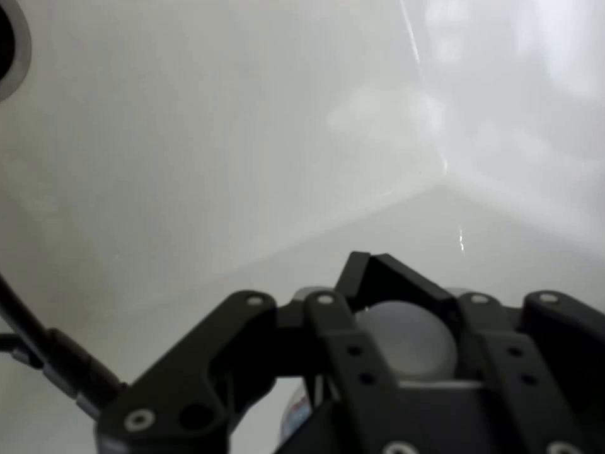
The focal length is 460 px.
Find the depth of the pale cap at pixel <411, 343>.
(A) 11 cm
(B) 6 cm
(A) 11 cm
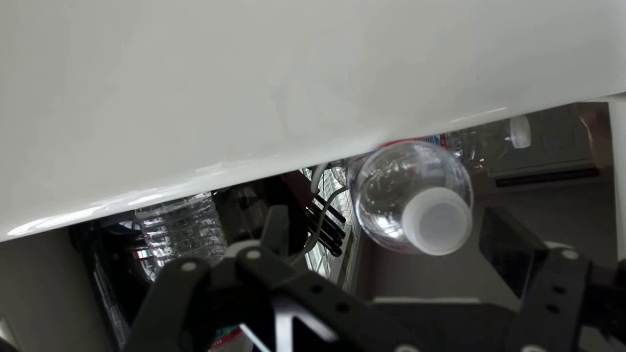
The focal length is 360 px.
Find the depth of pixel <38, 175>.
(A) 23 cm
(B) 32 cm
(A) 23 cm
